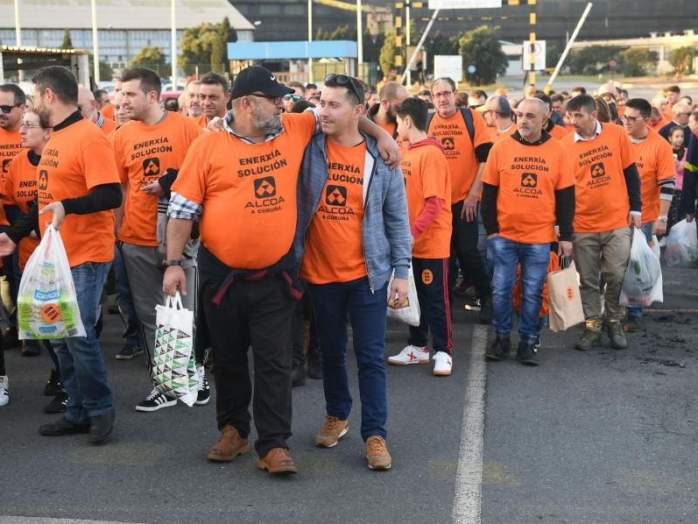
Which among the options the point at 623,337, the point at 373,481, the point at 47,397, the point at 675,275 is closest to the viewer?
the point at 373,481

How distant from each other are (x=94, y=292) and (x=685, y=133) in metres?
9.79

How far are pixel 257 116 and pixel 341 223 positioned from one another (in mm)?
738

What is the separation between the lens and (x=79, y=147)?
18.2 feet

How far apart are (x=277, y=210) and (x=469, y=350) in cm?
340

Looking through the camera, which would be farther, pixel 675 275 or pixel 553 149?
pixel 675 275

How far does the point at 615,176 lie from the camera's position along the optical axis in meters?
7.94

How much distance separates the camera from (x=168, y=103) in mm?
13228

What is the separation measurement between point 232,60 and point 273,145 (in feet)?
184

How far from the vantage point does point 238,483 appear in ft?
16.7

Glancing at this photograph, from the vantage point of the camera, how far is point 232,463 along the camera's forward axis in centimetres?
539

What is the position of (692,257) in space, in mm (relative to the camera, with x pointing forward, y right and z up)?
(9644, 3276, 46)

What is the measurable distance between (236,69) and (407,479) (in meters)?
48.5

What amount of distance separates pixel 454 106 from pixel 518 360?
2.74m

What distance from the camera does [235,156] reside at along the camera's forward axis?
5002mm

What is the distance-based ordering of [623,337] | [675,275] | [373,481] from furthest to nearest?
[675,275] → [623,337] → [373,481]

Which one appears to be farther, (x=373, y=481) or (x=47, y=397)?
(x=47, y=397)

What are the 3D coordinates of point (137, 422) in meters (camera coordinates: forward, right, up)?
(6.16, -1.28, -0.98)

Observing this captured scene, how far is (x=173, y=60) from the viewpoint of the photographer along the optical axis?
48.8m

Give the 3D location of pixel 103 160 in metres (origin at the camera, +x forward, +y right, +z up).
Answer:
(5.60, -1.35, 0.56)

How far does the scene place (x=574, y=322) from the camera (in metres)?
7.54

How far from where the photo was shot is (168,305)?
17.3 feet
